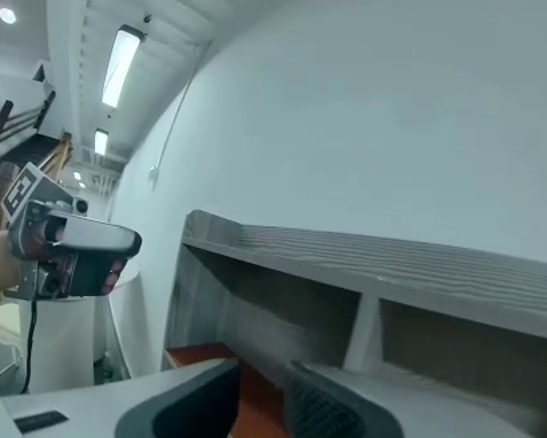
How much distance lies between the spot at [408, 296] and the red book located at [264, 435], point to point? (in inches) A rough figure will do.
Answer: 9
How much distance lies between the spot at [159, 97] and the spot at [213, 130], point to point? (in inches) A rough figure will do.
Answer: 83
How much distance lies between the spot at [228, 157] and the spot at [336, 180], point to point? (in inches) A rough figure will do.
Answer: 15
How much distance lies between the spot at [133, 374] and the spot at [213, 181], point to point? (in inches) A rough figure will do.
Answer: 49
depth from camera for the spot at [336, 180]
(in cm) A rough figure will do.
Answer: 33
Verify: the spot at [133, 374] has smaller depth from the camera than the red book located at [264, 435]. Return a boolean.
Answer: False
